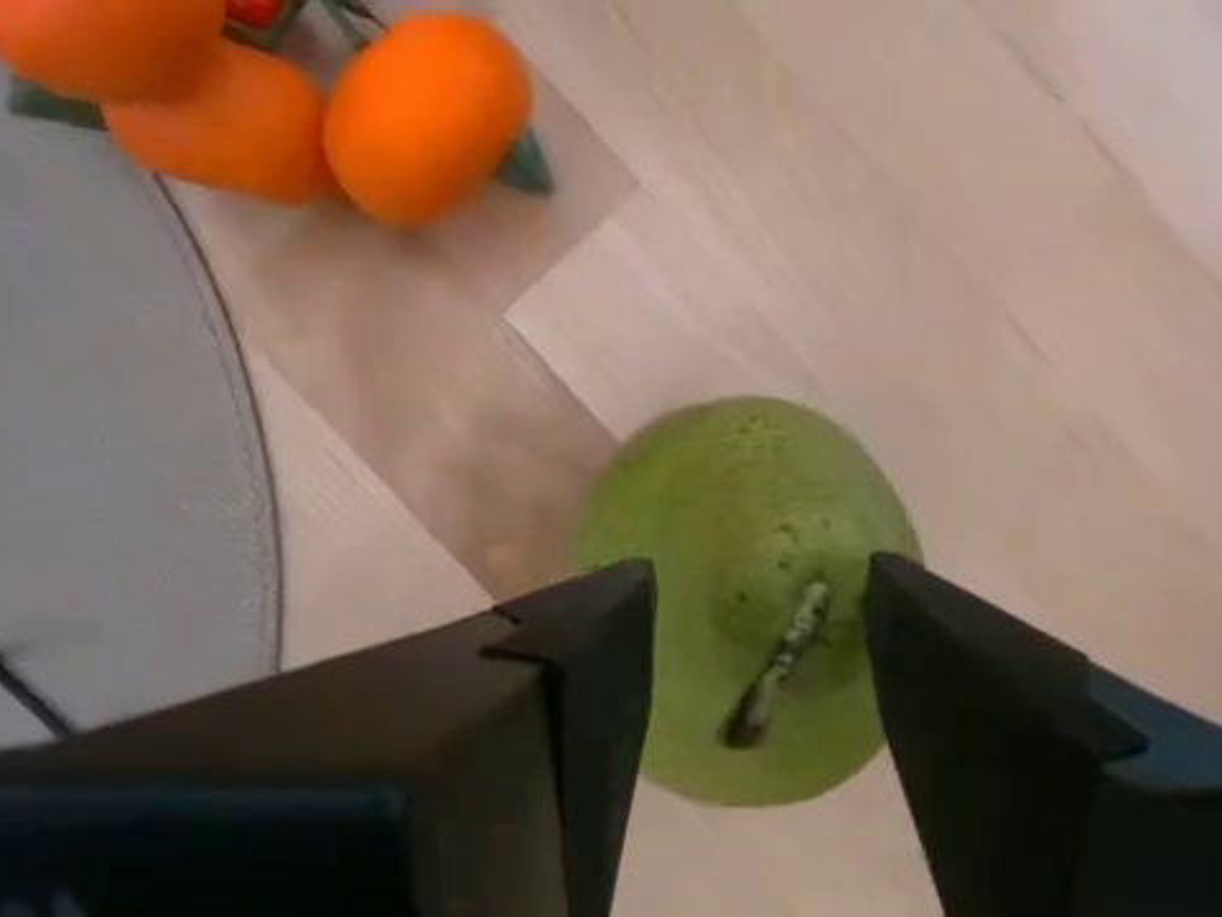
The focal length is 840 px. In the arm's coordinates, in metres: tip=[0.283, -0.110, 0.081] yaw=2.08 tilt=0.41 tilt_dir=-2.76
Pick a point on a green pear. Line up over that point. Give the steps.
Green pear: pixel (742, 599)
Spot straight below the gripper: (755, 598)
Error right in the picture ≈ -0.002 m
Error up in the picture ≈ 0.000 m
Picture right, in the arm's axes = (cos(yaw), sin(yaw)) = (cos(2.08), sin(2.08)) = (-0.487, 0.873)
Picture up, in the arm's axes = (-sin(yaw), cos(yaw)) = (-0.873, -0.487)
Move = error right · picture right + error up · picture up = -0.002 · (-0.487, 0.873) + 0.000 · (-0.873, -0.487) = (0.001, -0.002) m
New position = tip + move = (0.283, -0.110) + (0.001, -0.002) = (0.284, -0.112) m
Length of the move = √(0.001² + (-0.002)²) = 0.002 m
Lined up before moving (within 0.02 m)? 0.002 < 0.02, so yes
